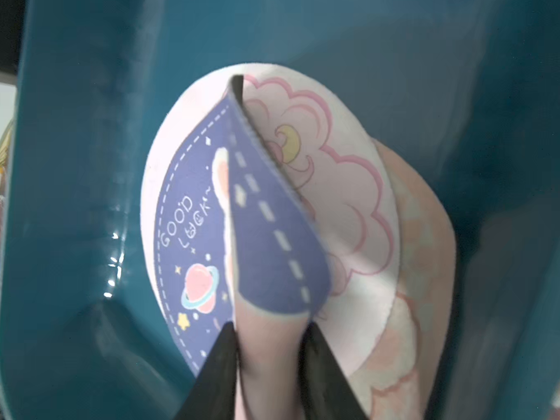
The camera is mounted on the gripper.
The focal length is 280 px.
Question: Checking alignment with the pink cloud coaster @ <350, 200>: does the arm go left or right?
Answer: right

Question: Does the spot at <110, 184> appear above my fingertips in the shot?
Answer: yes

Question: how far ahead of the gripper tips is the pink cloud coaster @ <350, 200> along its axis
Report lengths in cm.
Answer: 4.8 cm

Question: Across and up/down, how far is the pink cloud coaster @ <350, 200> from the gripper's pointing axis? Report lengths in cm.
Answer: right: 3.7 cm, up: 2.2 cm

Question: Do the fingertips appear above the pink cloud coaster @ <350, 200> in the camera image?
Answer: no

